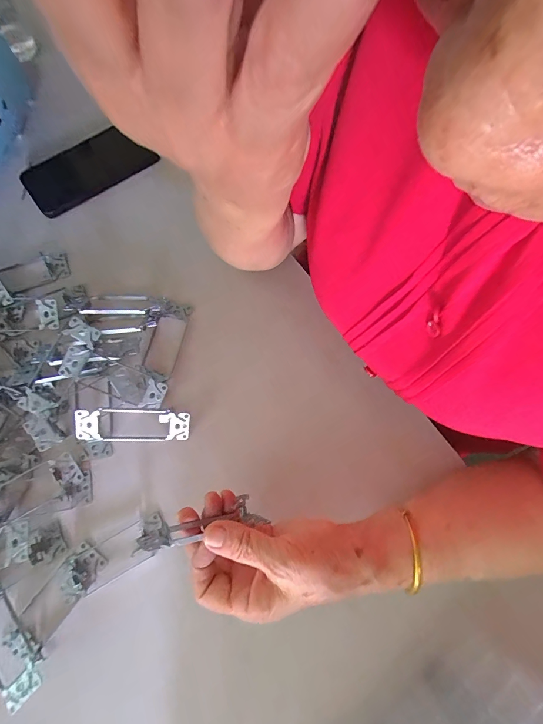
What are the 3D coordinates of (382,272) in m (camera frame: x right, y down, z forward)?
(0.082, -0.066, 0.258)

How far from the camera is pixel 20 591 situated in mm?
329

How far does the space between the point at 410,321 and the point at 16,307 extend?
42.6 centimetres

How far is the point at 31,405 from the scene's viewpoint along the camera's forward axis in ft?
1.172

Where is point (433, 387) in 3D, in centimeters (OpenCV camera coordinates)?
(12.4, 2.0, 26.7)

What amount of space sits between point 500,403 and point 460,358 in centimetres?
4.2

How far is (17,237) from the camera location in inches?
17.27

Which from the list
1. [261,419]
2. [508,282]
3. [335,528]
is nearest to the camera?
[508,282]

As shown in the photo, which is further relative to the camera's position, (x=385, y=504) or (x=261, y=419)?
(x=261, y=419)

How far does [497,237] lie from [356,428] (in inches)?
9.04

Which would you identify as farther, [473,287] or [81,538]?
[81,538]

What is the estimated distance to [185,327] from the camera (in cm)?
41.2

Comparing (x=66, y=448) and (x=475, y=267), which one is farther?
(x=66, y=448)

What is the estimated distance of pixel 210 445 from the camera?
1.232ft

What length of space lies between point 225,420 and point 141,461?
96mm

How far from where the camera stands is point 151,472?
0.363m

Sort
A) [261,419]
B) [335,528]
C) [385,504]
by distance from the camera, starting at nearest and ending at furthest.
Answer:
[335,528] → [385,504] → [261,419]

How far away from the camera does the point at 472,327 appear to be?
22.9cm

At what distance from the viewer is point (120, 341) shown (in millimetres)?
400

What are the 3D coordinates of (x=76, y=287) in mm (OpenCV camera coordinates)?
(-234, -90, 419)

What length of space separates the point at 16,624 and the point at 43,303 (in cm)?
31.5

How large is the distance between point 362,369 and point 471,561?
19.5 cm

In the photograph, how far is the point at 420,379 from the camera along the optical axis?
0.904 ft
